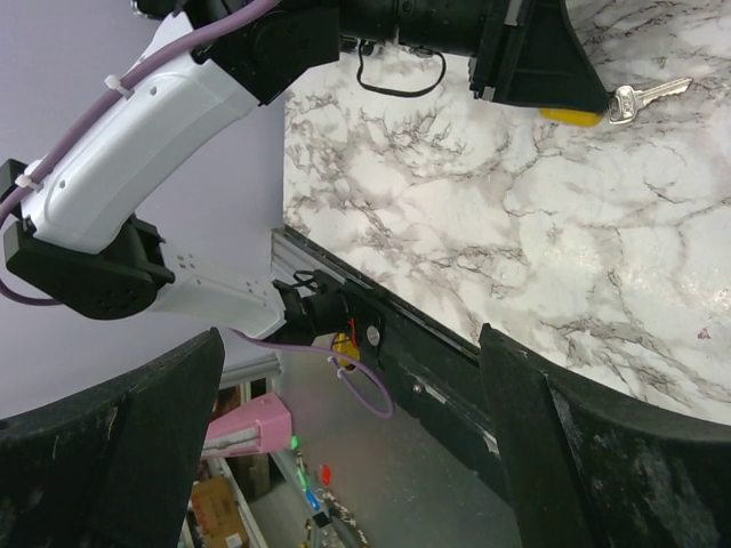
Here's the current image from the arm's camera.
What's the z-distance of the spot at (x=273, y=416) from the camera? approximately 95.6 cm
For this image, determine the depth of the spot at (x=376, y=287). approximately 63.0 cm
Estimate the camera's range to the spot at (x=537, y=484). approximately 9.6 cm
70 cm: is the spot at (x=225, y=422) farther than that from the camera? yep
